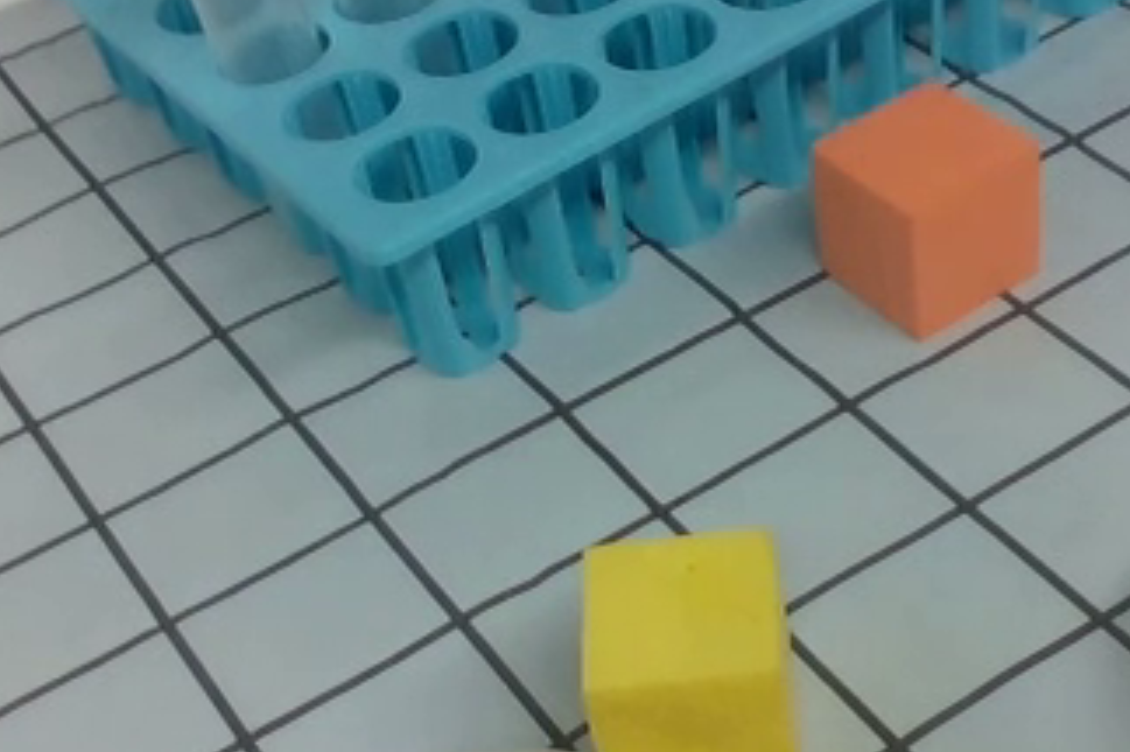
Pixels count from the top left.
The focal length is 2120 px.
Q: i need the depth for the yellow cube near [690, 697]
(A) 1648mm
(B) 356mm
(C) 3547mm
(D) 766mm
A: B
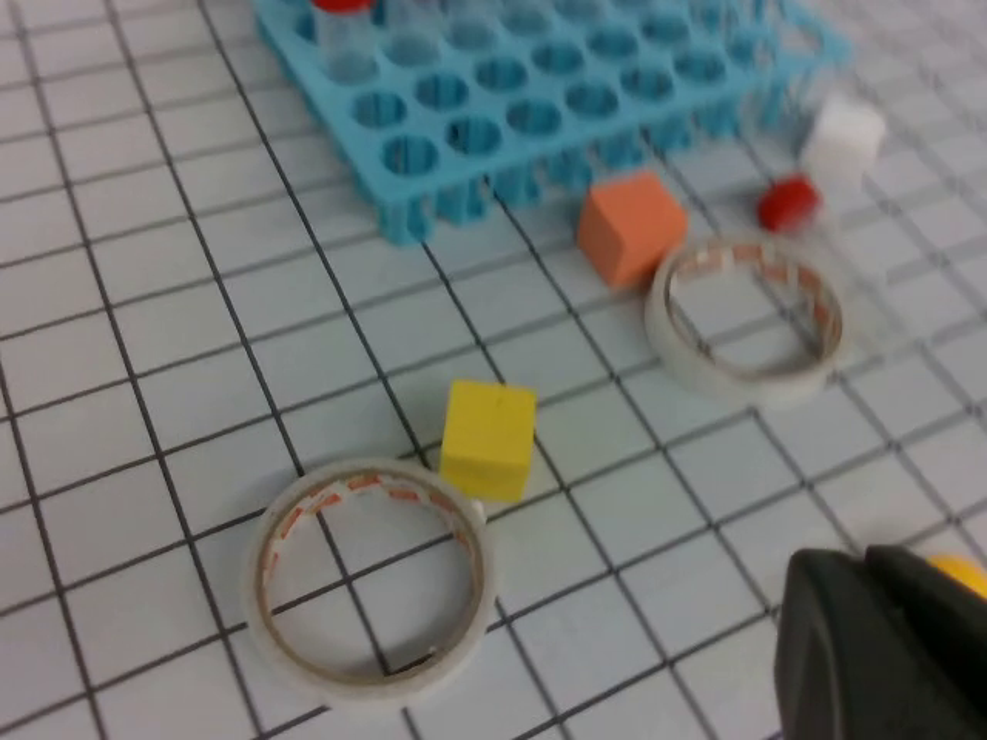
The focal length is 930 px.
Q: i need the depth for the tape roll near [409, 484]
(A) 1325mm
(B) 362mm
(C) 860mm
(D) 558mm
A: B
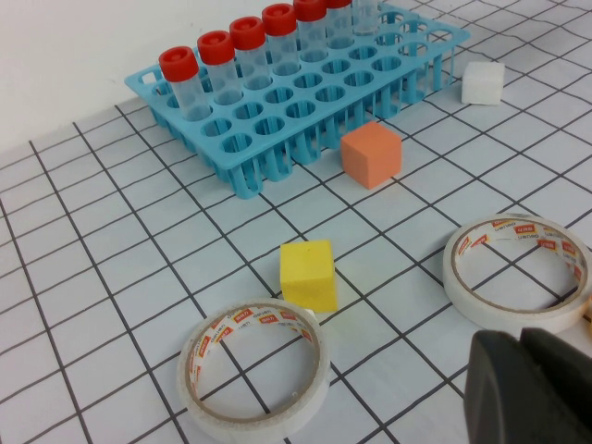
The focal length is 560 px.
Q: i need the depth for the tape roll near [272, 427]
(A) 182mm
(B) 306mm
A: B
